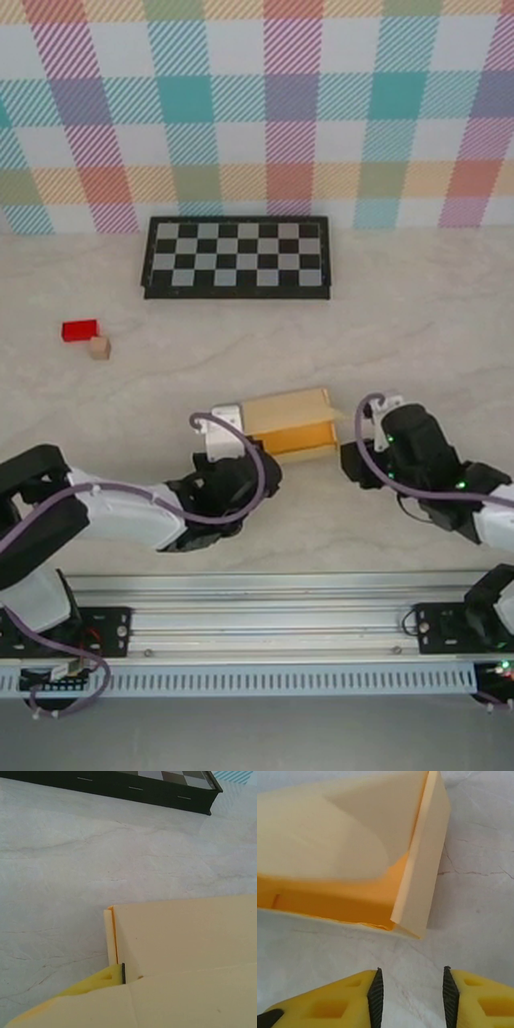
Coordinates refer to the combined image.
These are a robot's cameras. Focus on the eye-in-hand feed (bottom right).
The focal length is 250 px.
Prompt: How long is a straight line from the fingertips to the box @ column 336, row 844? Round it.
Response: The fingertips are 6 cm from the box @ column 336, row 844.

